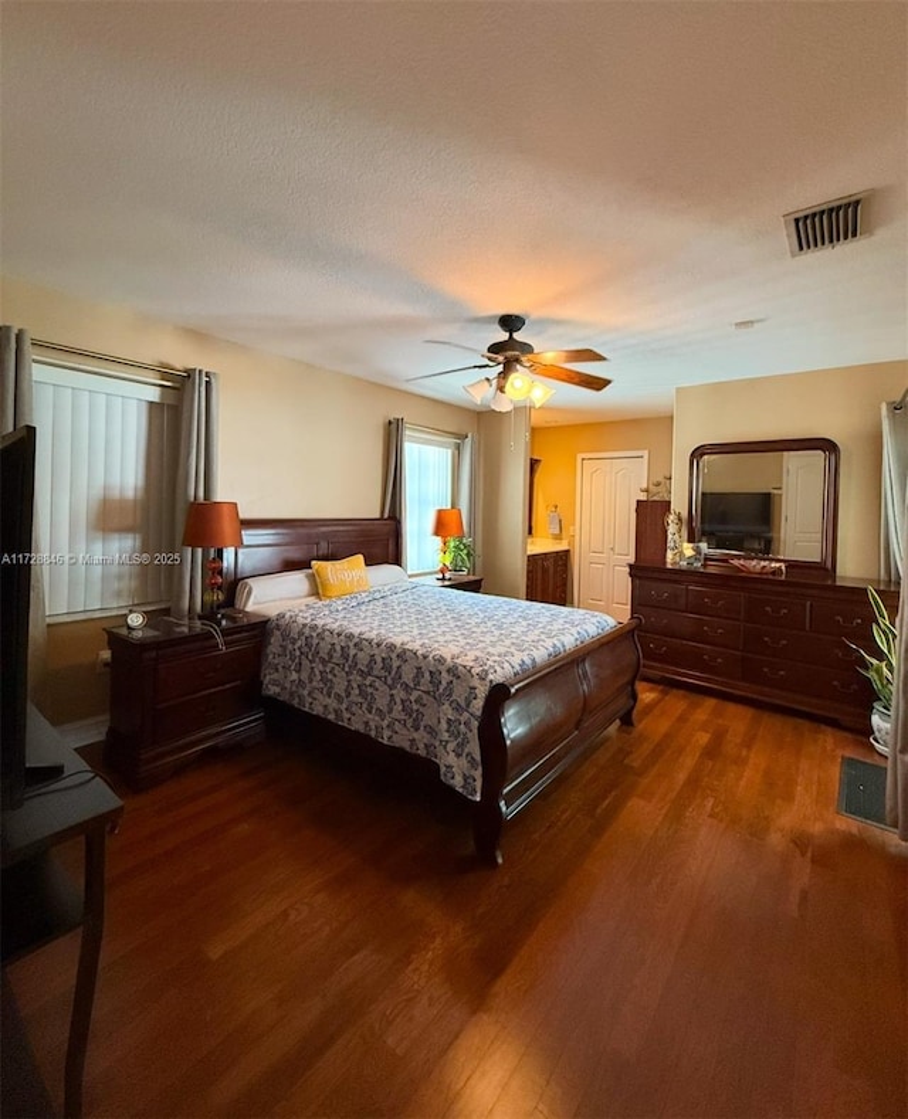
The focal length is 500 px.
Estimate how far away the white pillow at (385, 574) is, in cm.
417.6
